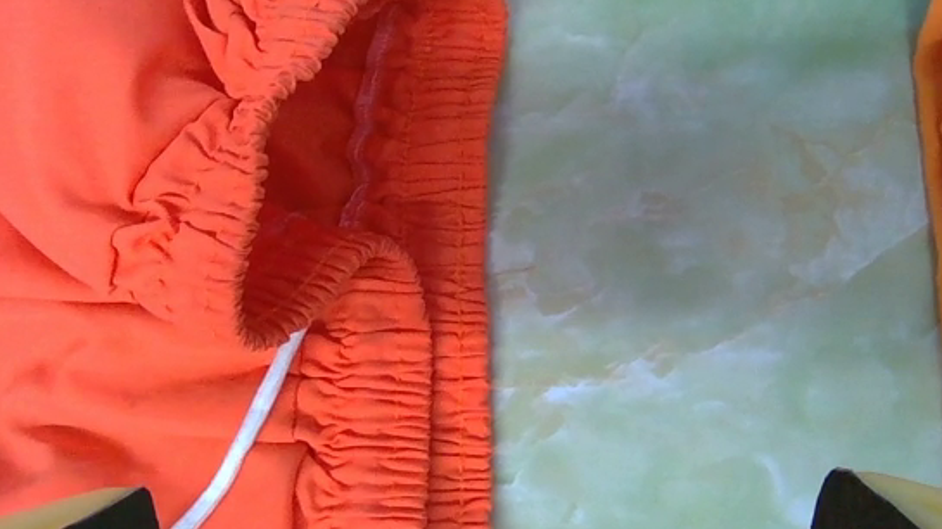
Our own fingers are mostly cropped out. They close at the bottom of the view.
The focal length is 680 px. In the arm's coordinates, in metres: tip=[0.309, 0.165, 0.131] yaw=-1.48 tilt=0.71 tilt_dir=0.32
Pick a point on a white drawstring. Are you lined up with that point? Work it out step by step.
White drawstring: at (199, 512)
Spot straight below the gripper: (563, 464)
Error right in the image ≈ -0.101 m
Error up in the image ≈ -0.011 m
Image right, in the arm's axes = (cos(yaw), sin(yaw)) = (cos(-1.48), sin(-1.48)) = (0.091, -0.996)
Image up, in the arm's axes = (-sin(yaw), cos(yaw)) = (0.996, 0.091)
Move = error right × image right + error up × image up = -0.101 × (0.091, -0.996) + (-0.011) × (0.996, 0.091) = (-0.020, 0.100) m
Goal = tip + move = (0.309, 0.165) + (-0.020, 0.100) = (0.289, 0.265) m
Distance to move = √((-0.020)² + 0.100²) = 0.102 m
Lined up (within 0.02 m)? 0.102 ≥ 0.02, so no
